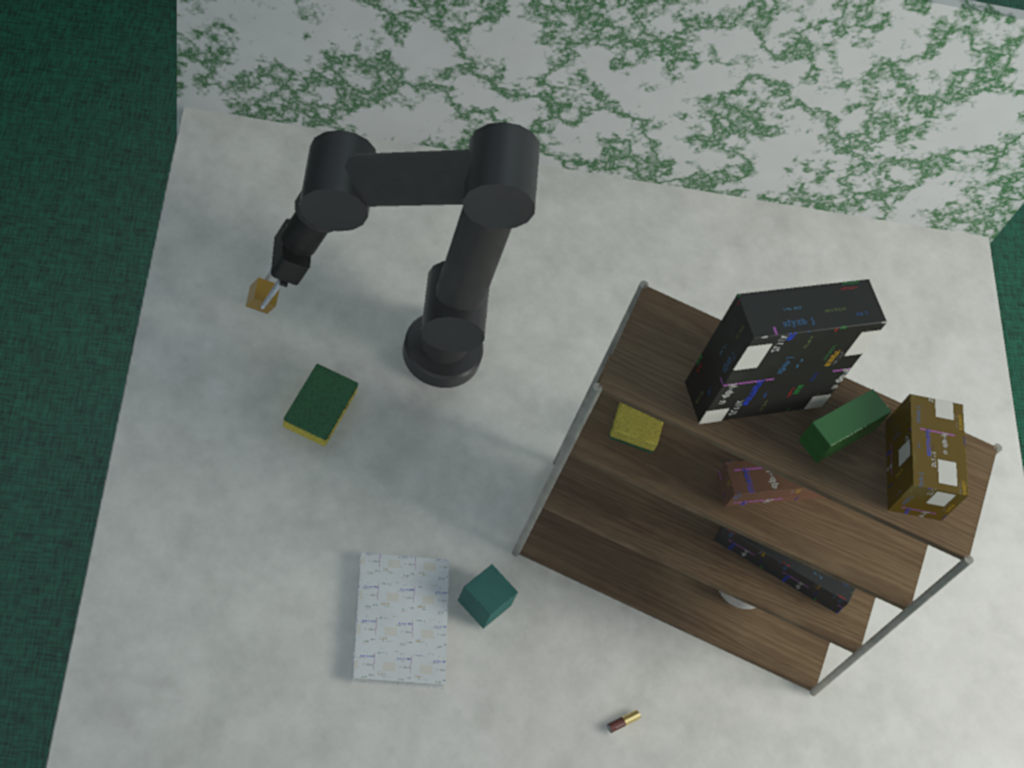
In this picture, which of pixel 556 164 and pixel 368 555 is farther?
pixel 556 164

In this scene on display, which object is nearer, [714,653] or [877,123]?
[714,653]

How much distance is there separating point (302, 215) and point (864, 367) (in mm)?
1016

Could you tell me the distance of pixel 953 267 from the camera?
2.660 metres

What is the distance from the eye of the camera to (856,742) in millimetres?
2165

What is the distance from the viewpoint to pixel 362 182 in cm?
201.2

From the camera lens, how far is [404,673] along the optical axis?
206.5cm

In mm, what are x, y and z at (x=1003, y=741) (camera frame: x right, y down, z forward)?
(740, 538, 2212)

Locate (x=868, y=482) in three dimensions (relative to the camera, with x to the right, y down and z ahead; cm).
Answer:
(43.3, 12.0, 178.6)

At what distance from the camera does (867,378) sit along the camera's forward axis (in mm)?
2499

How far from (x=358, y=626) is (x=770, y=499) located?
61.0 centimetres

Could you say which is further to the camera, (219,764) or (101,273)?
(101,273)

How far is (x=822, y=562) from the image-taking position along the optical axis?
191.0 cm

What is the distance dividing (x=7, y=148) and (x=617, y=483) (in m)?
1.979

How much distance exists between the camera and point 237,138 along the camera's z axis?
2.490 metres

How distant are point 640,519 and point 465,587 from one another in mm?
269

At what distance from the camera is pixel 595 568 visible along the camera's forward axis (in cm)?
221.2

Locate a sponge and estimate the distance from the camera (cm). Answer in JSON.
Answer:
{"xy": [320, 405], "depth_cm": 223.8}

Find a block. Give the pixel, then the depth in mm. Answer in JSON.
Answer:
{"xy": [260, 295], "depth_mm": 2224}
